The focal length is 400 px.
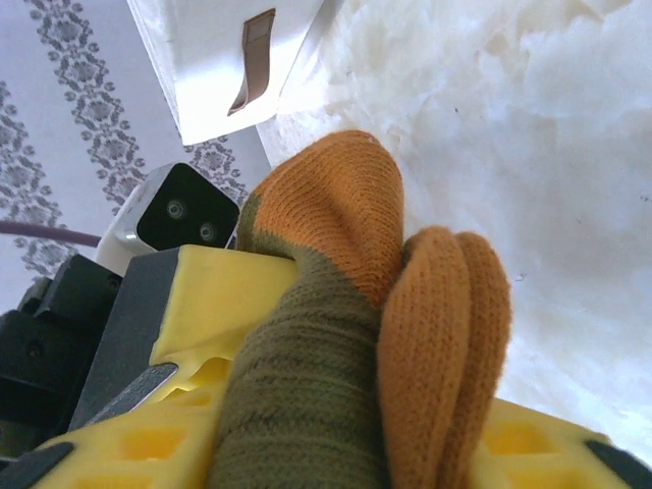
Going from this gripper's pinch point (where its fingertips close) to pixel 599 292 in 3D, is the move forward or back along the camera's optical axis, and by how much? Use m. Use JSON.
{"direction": "forward", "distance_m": 0.058}

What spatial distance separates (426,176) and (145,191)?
0.15m

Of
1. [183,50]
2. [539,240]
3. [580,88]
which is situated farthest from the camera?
[183,50]

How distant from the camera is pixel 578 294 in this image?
0.527 feet

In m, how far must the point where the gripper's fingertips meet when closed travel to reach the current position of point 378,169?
0.06

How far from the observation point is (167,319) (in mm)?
92

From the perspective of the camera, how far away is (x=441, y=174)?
215mm

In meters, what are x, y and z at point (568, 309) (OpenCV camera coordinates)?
(0.102, 0.025, 0.168)

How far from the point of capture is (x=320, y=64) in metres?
0.30

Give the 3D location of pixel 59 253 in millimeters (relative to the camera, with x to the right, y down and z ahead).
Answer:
(-396, 6, 590)

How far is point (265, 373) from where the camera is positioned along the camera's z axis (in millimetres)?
71

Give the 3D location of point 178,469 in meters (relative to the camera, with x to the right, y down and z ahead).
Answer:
(-0.023, 0.034, 0.061)

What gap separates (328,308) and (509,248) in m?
0.14

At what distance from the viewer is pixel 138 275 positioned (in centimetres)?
11.6

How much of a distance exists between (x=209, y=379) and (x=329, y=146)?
0.06m

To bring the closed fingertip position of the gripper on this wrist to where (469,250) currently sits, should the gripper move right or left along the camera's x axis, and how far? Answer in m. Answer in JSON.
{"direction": "right", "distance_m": 0.025}

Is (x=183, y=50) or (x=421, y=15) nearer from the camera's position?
(x=421, y=15)

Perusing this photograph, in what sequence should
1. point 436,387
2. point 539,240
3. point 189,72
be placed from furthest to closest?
point 189,72 > point 539,240 > point 436,387

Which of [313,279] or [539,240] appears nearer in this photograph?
[313,279]

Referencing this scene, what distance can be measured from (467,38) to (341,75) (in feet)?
0.42

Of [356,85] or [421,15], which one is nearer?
[421,15]

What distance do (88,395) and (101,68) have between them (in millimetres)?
657

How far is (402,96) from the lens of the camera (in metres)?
0.22

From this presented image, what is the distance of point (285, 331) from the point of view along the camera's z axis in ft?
0.25

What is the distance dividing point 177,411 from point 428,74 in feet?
0.60

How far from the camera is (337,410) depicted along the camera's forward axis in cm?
6.6

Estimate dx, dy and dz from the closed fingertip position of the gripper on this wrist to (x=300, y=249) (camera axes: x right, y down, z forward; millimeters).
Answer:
(-7, -35, 3)
